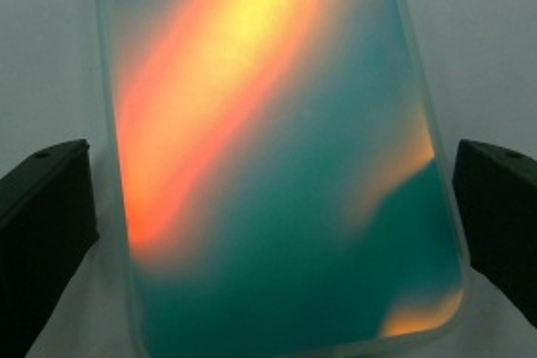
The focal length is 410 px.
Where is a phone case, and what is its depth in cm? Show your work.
Position in the image: (271, 130)
Opposite edges: (116, 138), (427, 95)
Size in pixels = sqrt((427 - 116)^2 + (138 - 95)^2) = 314 px
Actual size ≈ 8.0 cm
Depth = focal length * actual size / size in pixels = 410 * 8.0 / 314 = 10.4 cm
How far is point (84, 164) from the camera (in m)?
0.084
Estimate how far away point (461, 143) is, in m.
0.087
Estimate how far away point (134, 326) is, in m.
0.087
